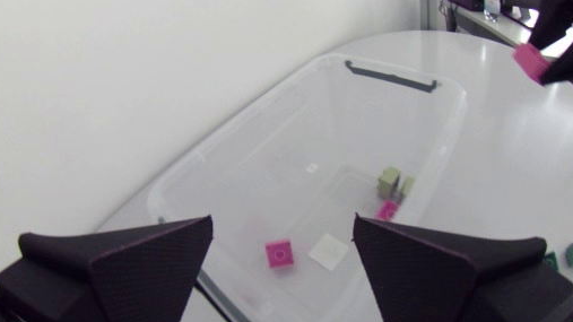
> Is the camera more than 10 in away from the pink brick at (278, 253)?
Yes.
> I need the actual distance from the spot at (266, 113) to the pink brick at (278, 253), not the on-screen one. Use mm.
169 mm.
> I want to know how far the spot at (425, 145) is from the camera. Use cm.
30.2 cm.
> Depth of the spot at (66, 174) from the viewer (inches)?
14.1 in.
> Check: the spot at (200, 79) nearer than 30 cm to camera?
No.
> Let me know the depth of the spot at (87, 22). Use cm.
28.9 cm.
